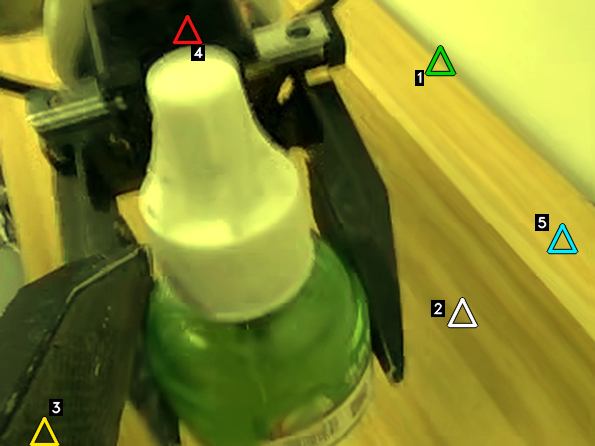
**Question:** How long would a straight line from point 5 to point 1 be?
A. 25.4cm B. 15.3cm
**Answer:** B

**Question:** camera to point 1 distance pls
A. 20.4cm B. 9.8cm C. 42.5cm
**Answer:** C

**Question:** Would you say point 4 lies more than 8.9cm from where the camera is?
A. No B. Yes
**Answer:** B

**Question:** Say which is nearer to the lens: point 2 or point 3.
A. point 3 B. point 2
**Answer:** A

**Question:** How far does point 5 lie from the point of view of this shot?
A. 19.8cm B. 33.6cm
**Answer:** B

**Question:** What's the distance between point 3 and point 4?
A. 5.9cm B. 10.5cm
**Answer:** B

